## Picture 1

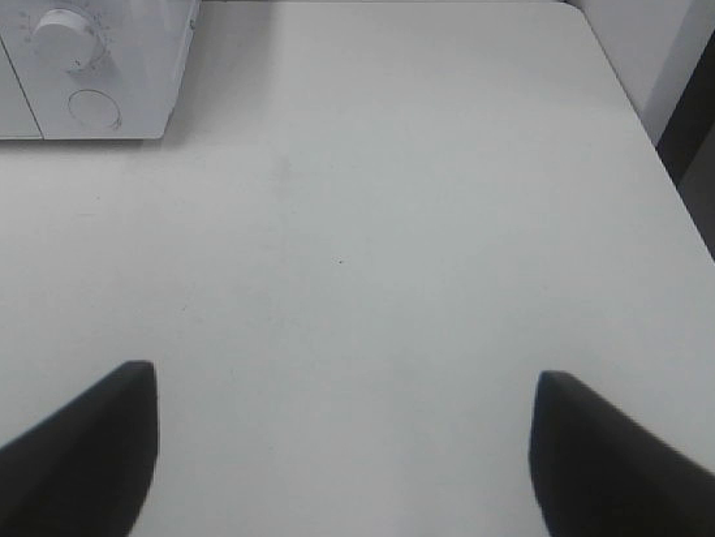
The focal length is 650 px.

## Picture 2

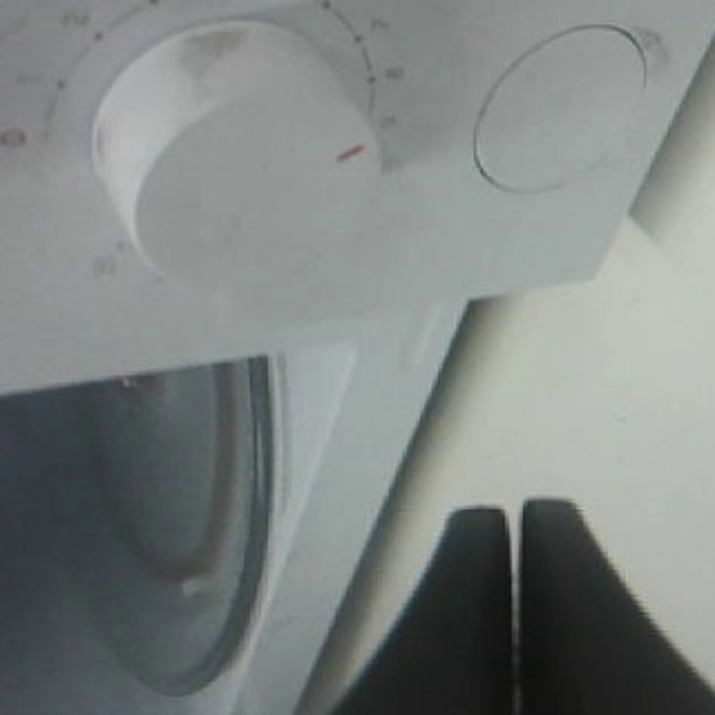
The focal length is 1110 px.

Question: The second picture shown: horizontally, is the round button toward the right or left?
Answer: right

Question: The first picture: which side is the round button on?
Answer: left

